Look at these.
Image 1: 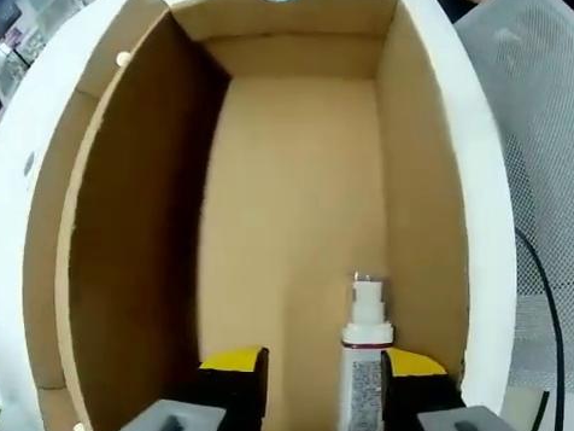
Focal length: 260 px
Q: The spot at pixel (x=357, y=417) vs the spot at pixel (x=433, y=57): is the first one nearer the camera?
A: yes
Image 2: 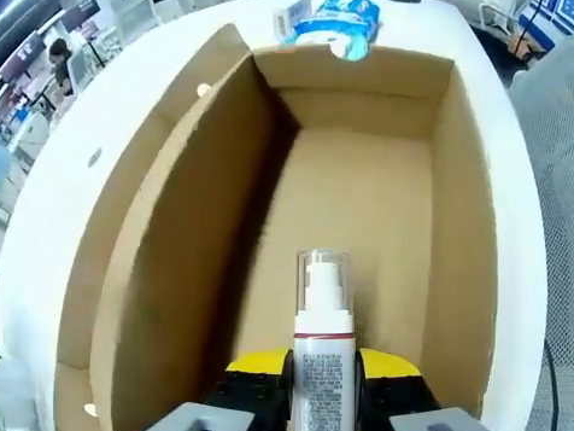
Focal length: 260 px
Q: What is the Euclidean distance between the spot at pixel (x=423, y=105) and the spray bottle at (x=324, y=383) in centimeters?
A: Close to 19.4 cm.
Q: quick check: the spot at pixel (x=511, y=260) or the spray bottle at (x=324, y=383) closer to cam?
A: The spray bottle at (x=324, y=383) is in front.
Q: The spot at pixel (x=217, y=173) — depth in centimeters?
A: About 16.2 cm from the camera.
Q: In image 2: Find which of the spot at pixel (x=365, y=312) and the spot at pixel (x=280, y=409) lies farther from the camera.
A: The spot at pixel (x=365, y=312) is more distant.
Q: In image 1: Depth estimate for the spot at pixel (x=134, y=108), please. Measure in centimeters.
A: Depth: 11.6 cm.
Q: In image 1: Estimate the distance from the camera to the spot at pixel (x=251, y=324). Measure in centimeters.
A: About 14.9 cm from the camera.
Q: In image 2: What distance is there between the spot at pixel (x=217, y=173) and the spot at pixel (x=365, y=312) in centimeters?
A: The distance is about 13.3 cm.
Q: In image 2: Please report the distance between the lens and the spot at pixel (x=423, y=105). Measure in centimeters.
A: Close to 16.2 cm.
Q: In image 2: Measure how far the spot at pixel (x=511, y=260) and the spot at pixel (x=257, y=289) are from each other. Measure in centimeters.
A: That's roughly 20.2 cm.
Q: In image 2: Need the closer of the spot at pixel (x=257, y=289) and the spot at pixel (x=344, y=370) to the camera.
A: Pretty sure it's the spot at pixel (x=344, y=370).
